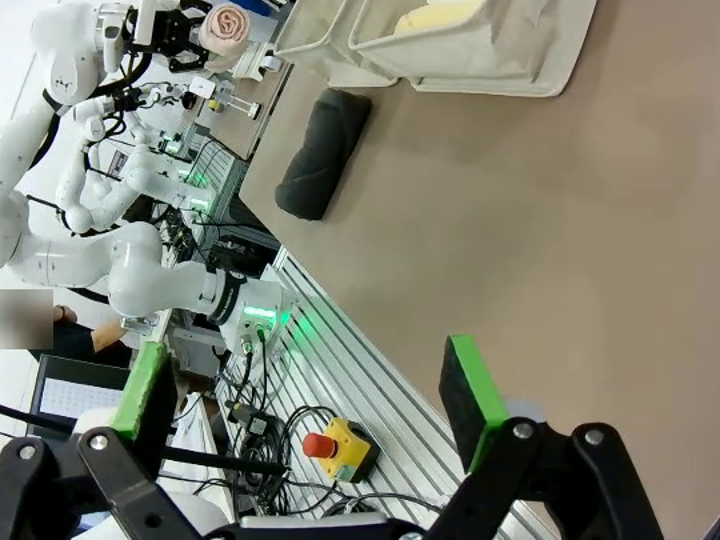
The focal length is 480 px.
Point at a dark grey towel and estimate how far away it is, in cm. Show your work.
Pixel: (340, 114)
Edge pixels: (293, 215), (349, 94)
Span in the image = sqrt((349 - 293)^2 + (215 - 94)^2) = 133 px
True span ≈ 20.7 cm
Distance from the camera = focal length * true span / span in the image = 480 * 20.7 / 133 = 74.7 cm
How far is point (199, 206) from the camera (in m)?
2.198
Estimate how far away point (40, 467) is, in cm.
8.2
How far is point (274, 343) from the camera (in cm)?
107.9
